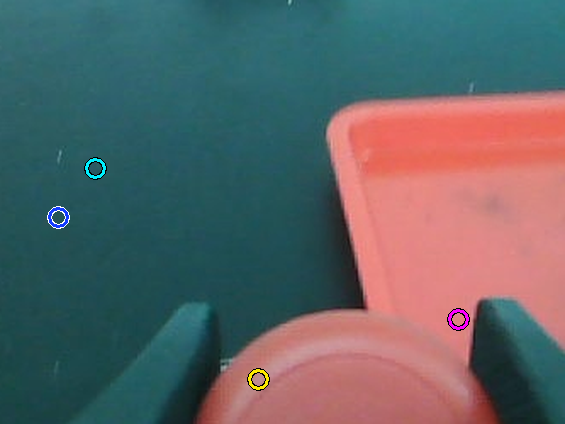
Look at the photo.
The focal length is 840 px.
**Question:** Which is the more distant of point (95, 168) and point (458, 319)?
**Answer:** Point (95, 168), by depth.

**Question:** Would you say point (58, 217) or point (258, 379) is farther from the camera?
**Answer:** Point (58, 217) is the farther one.

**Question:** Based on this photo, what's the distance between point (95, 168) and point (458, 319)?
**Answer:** approx 27.8 cm

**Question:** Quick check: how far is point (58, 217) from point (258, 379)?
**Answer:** Roughly 48.5 cm in a straight line.

